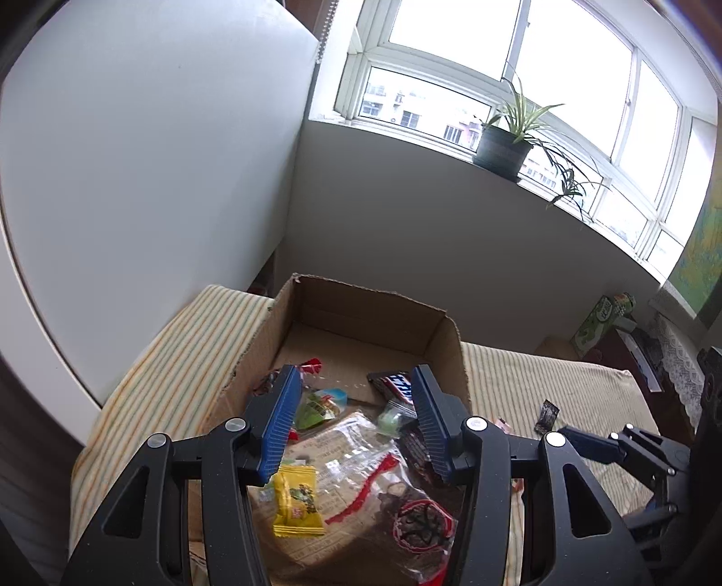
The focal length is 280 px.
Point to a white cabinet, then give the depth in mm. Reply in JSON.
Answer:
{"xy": [136, 158], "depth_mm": 140}

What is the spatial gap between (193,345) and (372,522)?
8.69 inches

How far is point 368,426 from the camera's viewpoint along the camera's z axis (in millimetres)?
183

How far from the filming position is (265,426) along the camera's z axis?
3.15 inches

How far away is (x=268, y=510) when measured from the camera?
11.6 centimetres

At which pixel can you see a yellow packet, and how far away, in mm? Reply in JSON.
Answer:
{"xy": [298, 505], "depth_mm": 112}

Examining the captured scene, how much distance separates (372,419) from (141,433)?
197 millimetres

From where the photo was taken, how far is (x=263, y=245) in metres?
0.550

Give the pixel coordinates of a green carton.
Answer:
[600, 320]

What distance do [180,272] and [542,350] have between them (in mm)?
1082

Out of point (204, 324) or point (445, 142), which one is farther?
point (445, 142)

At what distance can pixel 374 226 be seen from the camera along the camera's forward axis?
0.670m

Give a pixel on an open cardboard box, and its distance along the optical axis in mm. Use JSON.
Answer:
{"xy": [375, 311], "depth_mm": 278}

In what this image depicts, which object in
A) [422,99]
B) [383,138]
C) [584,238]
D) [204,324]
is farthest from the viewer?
[422,99]

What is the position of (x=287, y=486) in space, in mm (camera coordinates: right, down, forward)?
(-37, 100, 122)

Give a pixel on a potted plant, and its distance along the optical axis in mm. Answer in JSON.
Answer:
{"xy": [506, 144], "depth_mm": 518}

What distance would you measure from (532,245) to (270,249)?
688 millimetres

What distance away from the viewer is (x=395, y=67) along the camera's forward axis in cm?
93.9

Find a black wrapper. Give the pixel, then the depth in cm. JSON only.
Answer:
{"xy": [547, 415], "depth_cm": 25.0}

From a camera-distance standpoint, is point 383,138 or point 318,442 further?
point 383,138

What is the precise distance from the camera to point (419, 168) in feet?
1.891

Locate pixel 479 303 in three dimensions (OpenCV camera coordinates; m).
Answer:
(0.372, 0.012, 0.780)

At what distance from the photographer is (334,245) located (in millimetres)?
709
